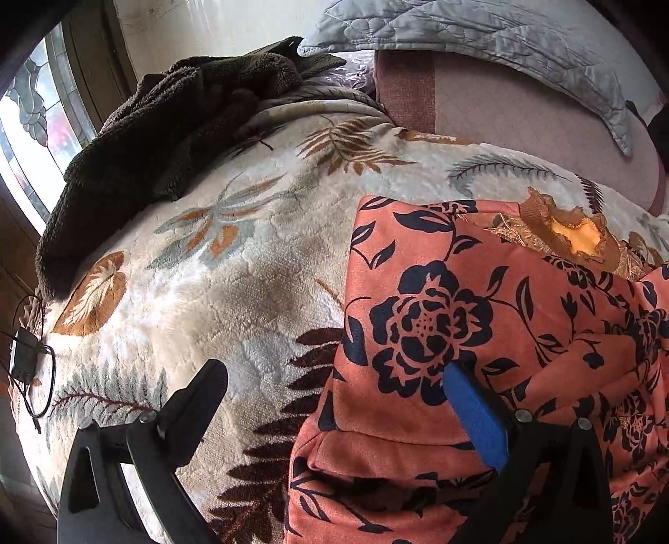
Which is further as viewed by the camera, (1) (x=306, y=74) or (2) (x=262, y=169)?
(1) (x=306, y=74)

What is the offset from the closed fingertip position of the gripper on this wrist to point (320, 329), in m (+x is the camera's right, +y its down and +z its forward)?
(-0.007, -0.009, 0.025)

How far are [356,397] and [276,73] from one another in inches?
18.77

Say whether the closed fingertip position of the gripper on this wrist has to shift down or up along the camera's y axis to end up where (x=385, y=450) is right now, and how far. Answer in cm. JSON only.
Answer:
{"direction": "down", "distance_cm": 3.9}

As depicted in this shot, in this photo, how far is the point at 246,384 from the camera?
0.131 meters

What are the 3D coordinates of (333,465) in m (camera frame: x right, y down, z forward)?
(0.000, 0.079, 0.095)

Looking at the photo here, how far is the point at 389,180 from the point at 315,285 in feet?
0.484

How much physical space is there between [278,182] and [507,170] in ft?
0.942

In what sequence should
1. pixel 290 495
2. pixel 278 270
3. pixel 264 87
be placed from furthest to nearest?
pixel 264 87 > pixel 278 270 > pixel 290 495

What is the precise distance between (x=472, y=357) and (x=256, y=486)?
134 mm

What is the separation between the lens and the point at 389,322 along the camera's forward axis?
12.9 cm

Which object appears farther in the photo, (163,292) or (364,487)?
(163,292)

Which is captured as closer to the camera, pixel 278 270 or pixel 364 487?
pixel 364 487

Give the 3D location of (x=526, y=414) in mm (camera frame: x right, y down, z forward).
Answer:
(63, 41, 58)

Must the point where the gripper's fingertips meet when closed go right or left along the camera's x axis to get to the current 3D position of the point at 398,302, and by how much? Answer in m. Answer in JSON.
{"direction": "right", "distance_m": 0.035}

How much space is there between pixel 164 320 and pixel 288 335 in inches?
3.79

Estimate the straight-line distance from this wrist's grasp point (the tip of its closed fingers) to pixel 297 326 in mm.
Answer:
34

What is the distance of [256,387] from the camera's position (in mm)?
131

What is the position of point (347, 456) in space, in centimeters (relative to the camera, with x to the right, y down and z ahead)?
(0.6, 7.6, 9.7)

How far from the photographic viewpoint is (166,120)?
9.36 inches

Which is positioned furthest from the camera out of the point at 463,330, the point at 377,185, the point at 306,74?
the point at 306,74

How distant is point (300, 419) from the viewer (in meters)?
0.126

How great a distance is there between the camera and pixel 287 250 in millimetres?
186

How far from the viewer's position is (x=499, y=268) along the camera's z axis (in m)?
0.137

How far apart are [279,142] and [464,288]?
1.006 ft

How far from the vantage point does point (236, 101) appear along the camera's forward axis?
0.316 meters

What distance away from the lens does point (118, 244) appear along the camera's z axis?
0.240m
